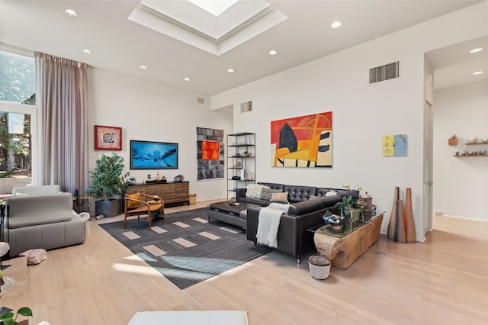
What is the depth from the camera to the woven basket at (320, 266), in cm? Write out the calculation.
Opposite edges: (319, 255), (319, 280)
Actual size parallel to the image plane ≈ 30.0 cm
Size in pixels = 280 - 255 = 25 px
Focal length ≈ 230 px
Distance = focal length * actual size / size in pixels = 230 * 30.0 / 25 = 276.0 cm
